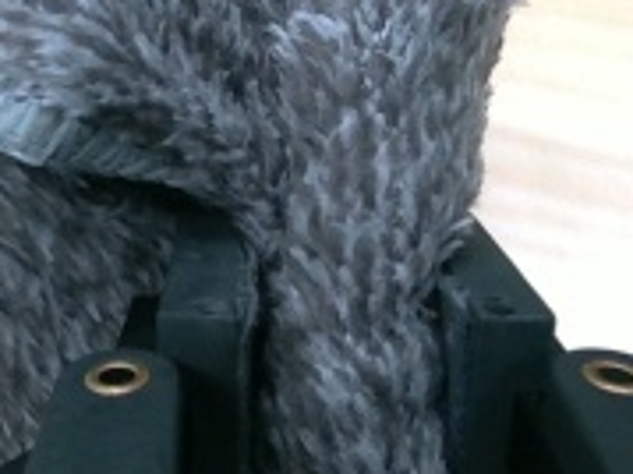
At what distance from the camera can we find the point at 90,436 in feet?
0.205

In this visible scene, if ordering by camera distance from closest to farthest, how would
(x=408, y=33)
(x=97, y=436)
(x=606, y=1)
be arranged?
(x=97, y=436) → (x=408, y=33) → (x=606, y=1)

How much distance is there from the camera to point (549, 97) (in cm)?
23.7

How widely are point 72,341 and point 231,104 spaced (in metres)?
0.036

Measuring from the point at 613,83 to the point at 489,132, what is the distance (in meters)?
0.043

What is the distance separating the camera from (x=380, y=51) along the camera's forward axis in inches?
3.25

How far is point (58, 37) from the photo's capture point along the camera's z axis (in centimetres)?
8.1

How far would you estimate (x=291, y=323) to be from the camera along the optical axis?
81mm

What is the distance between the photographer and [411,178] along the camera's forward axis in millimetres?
82

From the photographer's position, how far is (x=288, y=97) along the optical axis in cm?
8.4

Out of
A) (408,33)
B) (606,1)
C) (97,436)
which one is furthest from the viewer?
(606,1)

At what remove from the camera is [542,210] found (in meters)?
0.216

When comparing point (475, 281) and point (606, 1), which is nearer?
point (475, 281)

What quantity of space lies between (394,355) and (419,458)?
0.034ft

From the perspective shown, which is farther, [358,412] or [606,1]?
[606,1]

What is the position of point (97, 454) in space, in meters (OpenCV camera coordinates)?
(-0.018, 0.017, 0.061)

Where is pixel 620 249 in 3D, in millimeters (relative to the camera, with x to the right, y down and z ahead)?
(80, 3, 210)

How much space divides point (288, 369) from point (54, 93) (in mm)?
38

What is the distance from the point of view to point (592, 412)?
0.225ft

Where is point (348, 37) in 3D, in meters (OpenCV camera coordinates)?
(0.003, -0.022, 0.083)

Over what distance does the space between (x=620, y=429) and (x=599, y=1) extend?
0.224 metres

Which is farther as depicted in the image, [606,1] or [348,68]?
[606,1]

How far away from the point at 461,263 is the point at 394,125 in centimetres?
1.7
